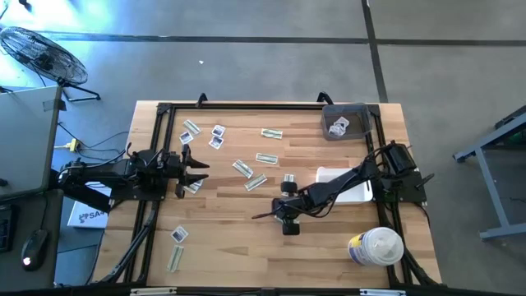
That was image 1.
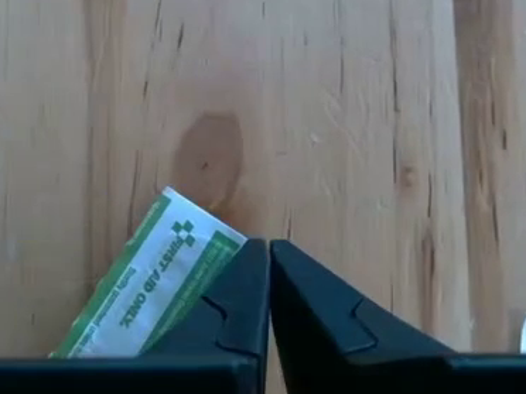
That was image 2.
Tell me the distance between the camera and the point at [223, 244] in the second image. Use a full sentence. The camera is separated from the point at [223, 244] in the second image by 0.099 m.
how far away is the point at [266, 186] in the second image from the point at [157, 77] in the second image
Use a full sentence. The direct distance between the point at [157, 77] in the second image and the point at [266, 186] in the second image works out to 0.035 m.
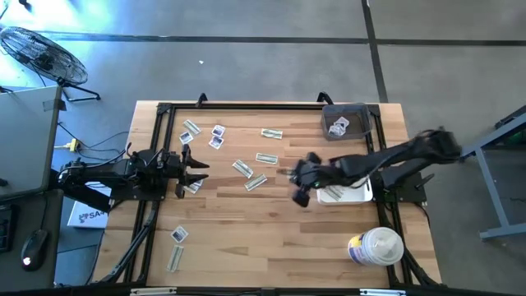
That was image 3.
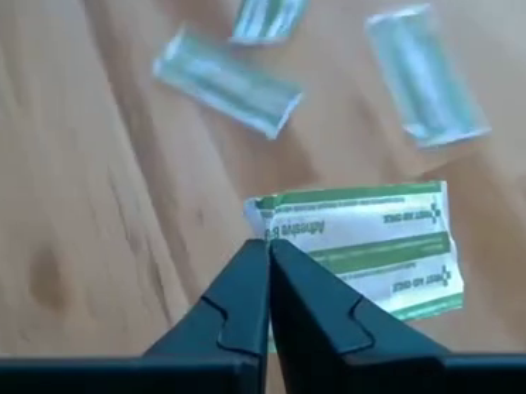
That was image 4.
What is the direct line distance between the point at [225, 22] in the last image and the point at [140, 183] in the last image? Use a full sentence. Measured in 3D, the distance from the point at [225, 22] in the last image to the point at [140, 183] in the last image is 0.114 m.
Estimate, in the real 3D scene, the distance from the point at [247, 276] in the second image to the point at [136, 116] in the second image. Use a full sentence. The vector from the point at [247, 276] in the second image to the point at [136, 116] in the second image has a length of 0.044 m.
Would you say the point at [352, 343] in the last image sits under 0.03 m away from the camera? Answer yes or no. No.
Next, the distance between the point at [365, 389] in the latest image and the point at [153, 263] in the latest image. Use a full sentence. Between the point at [365, 389] in the latest image and the point at [153, 263] in the latest image, the distance is 0.189 m.
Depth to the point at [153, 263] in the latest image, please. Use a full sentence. Along the camera's viewing axis, the point at [153, 263] in the latest image is 0.230 m out.
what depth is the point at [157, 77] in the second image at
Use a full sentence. The z-distance from the camera to the point at [157, 77] in the second image is 0.102 m.
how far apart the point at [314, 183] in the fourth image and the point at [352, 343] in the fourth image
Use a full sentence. As the crow flies, the point at [314, 183] in the fourth image to the point at [352, 343] in the fourth image is 0.181 m.
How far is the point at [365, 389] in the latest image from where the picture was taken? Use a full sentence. The camera is separated from the point at [365, 389] in the latest image by 0.054 m.
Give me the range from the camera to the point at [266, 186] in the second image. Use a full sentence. The point at [266, 186] in the second image is at a depth of 0.105 m.
